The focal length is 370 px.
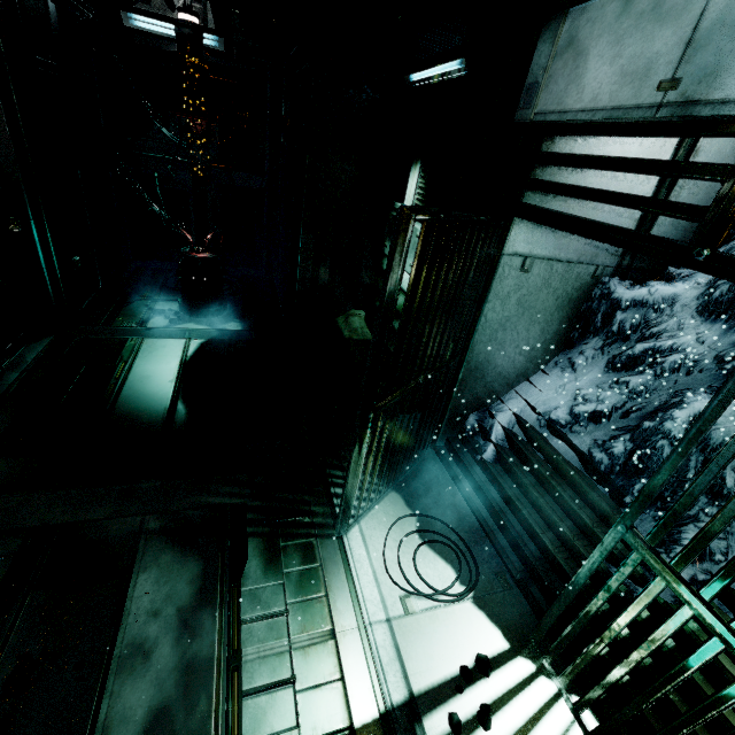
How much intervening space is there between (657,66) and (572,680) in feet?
12.9

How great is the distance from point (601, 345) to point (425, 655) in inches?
141

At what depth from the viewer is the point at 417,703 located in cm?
257

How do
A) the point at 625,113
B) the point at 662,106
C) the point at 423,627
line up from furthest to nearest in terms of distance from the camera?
the point at 423,627 → the point at 625,113 → the point at 662,106

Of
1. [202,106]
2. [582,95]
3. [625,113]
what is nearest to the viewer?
[625,113]

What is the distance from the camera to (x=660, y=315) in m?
3.76

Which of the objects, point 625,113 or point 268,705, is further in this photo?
point 268,705

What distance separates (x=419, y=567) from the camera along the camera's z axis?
344 centimetres

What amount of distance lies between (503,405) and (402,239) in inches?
126

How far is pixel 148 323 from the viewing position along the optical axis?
688 cm

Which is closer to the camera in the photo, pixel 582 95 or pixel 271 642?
pixel 582 95

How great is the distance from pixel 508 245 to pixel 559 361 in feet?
5.86

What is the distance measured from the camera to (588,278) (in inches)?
163

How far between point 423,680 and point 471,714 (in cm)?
37

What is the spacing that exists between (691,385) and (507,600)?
254cm

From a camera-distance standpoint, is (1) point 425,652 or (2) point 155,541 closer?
(1) point 425,652

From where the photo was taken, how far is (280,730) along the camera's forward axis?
7.66ft

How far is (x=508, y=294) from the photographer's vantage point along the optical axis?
3.95m

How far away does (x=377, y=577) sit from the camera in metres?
3.29

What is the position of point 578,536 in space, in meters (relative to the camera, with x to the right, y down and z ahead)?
(1.97, 1.58, 3.44)

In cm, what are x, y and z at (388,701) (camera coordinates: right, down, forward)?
(15, 232, 255)

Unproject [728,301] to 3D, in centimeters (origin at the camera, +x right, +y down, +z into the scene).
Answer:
(318, -58, 324)

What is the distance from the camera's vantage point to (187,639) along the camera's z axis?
2.66 metres
